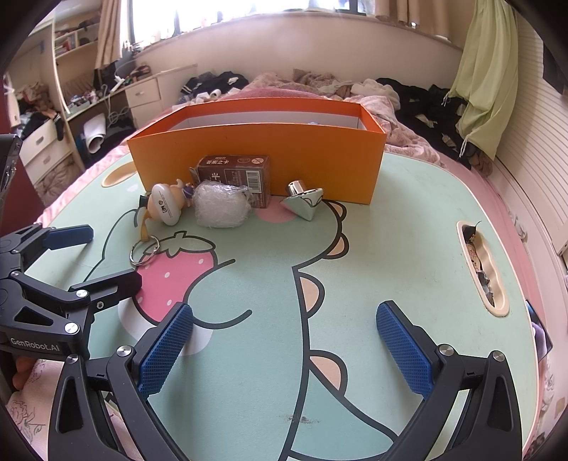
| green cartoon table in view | Yes. |
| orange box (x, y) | 322,156 |
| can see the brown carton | Yes. |
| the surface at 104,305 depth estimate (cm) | 8.8 |
